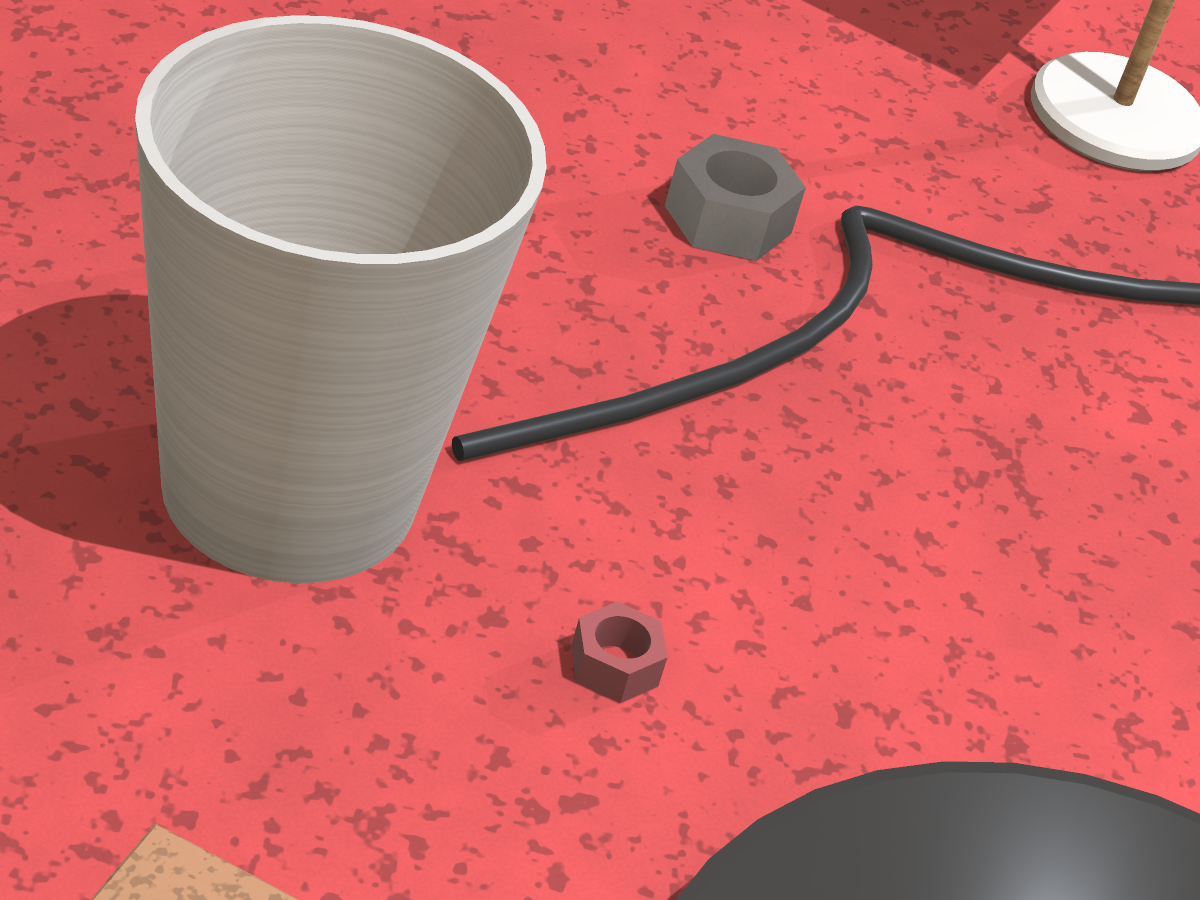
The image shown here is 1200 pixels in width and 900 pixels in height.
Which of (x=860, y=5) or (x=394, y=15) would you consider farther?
(x=860, y=5)

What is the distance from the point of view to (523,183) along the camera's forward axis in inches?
20.72

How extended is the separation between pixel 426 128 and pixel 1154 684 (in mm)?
220

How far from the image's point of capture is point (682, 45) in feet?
2.500

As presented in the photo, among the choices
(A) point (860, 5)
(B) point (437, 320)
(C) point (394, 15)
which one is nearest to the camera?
(B) point (437, 320)

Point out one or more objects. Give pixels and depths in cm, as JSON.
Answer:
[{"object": "nut", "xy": [734, 197], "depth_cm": 67.9}]

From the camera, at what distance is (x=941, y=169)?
740 millimetres

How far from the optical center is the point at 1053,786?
1.745 feet

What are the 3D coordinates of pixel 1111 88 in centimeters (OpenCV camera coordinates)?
(16.1, -11.4, 77.7)

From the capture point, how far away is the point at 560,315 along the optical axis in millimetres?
654

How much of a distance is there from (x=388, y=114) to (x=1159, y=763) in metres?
0.234

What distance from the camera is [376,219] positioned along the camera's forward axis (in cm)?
57.2

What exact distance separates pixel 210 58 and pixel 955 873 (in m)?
0.237

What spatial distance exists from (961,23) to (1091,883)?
0.361 m

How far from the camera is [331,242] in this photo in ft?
1.896

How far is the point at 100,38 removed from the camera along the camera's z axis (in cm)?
70.6

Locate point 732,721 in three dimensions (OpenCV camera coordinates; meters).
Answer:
(0.030, 0.062, 0.560)

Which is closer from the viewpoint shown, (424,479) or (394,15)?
(424,479)
